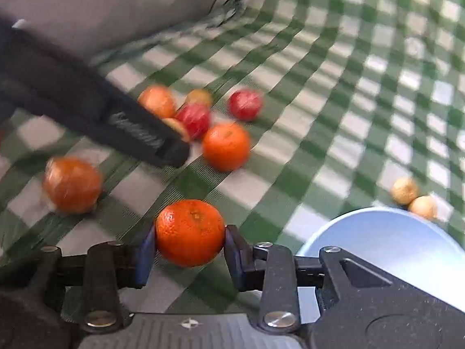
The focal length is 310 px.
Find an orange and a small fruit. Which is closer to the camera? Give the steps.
Orange: pixel (190, 230), depth ≈ 12.8 cm
Small fruit: pixel (72, 184), depth ≈ 18.5 cm
Depths: 12.8 < 18.5
Closer: orange
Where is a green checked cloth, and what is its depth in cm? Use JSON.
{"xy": [376, 31], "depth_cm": 40.2}
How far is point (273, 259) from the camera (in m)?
0.09
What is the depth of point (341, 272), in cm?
7.5
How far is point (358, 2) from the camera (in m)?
0.41
